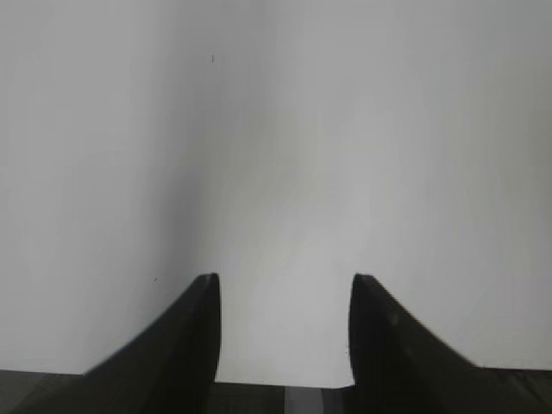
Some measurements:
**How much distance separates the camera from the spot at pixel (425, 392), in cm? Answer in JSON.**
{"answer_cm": 6.7}

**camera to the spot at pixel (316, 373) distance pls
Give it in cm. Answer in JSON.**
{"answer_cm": 28.4}

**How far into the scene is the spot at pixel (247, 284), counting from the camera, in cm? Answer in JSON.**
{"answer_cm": 28.2}

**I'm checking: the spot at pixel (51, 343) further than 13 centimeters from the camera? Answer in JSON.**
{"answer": true}

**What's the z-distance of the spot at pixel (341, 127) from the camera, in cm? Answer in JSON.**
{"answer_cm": 27.3}

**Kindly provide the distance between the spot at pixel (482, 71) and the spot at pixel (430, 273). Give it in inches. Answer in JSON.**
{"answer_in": 5.2}

